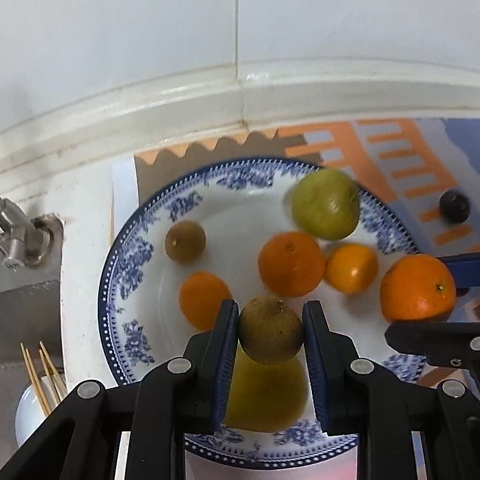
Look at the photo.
**With two side-by-side cameras at this spot, which would have the bigger pixel offset between views: the smooth orange at <291, 263> or the yellowish fruit at <266, 395>?**
the yellowish fruit

**To crop the yellowish fruit at <266, 395> out of the photo while keeping the smooth orange at <291, 263>, which edge should you trim from: top or bottom?**
bottom

